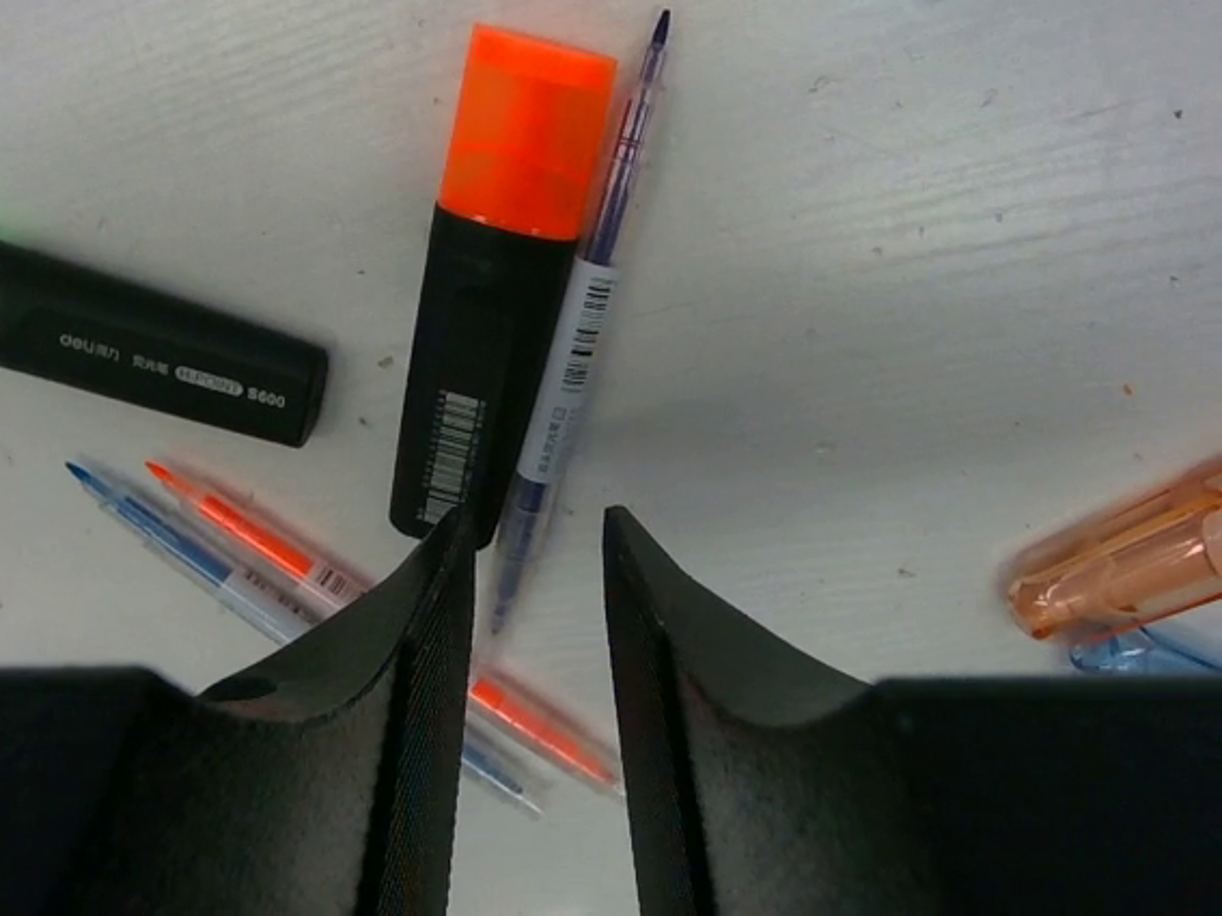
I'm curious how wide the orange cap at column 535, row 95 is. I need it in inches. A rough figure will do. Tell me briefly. The real-world width of the orange cap at column 535, row 95 is close to 1 in.
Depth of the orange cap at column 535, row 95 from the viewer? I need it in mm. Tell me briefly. The distance from the camera to the orange cap at column 535, row 95 is 143 mm.
